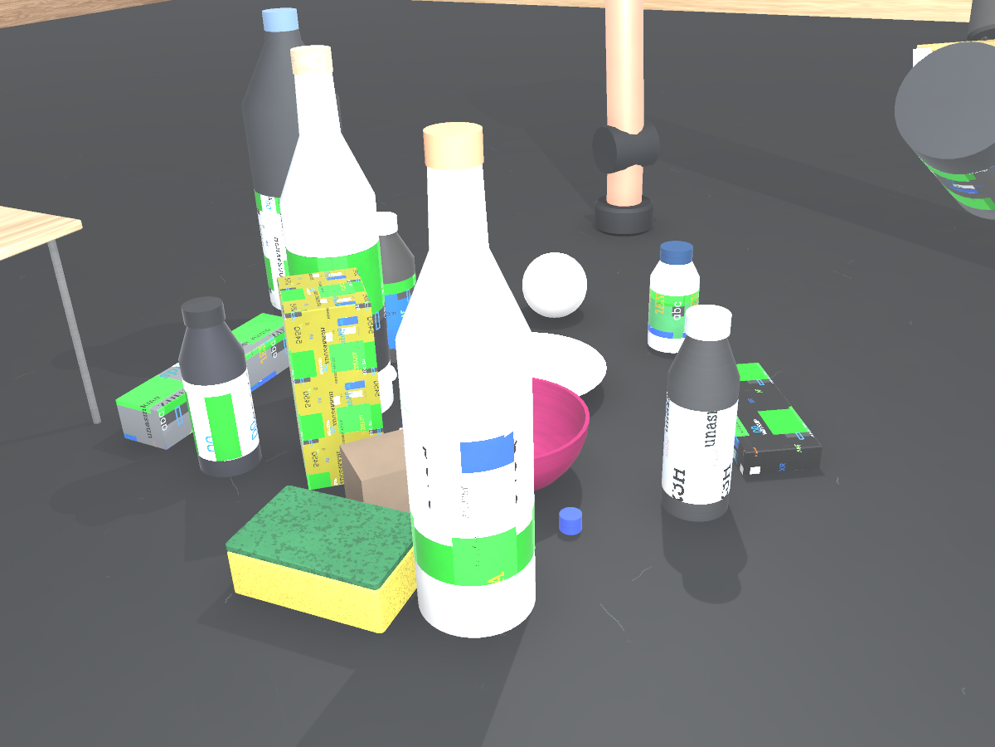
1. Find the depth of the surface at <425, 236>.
124.6 cm
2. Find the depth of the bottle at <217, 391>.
72.9 cm
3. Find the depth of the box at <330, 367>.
70.2 cm
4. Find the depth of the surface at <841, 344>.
93.6 cm
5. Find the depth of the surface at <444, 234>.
50.2 cm
